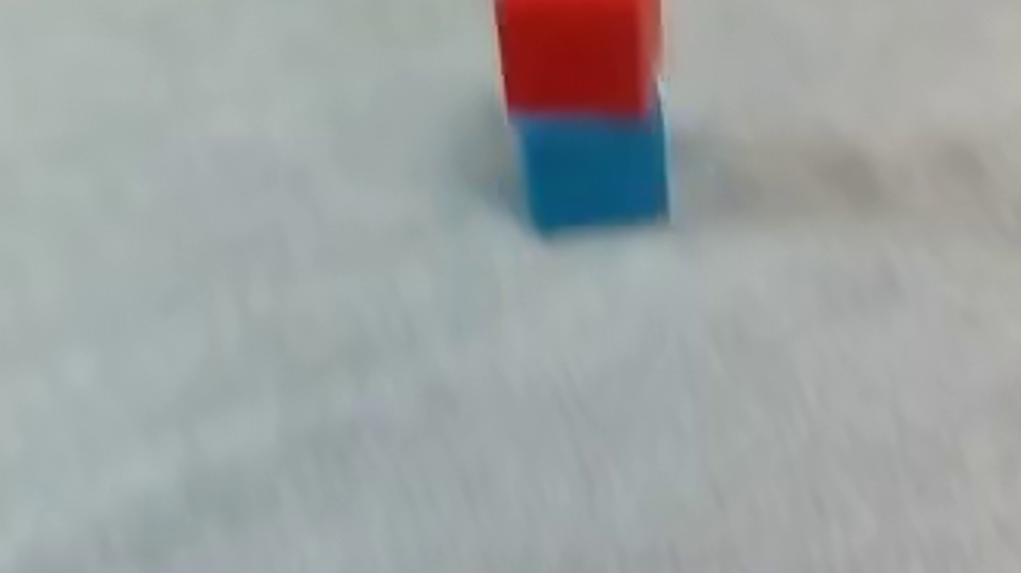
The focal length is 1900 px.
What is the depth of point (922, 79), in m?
0.58
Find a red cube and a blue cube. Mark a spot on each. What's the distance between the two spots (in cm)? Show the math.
Red cube: pixel (577, 20), depth ≈ 49.9 cm
Blue cube: pixel (590, 164), depth ≈ 53.0 cm
Offset in the image plane ≈ 3.6 cm
Depth offset = 53.0 - 49.9 = 3.1 cm
Total distance = sqrt(offset in the image plane^2 + depth offset^2) = sqrt(3.6^2 + 3.1^2) = 4.8 cm
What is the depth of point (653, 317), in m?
0.51
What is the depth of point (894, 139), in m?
0.56
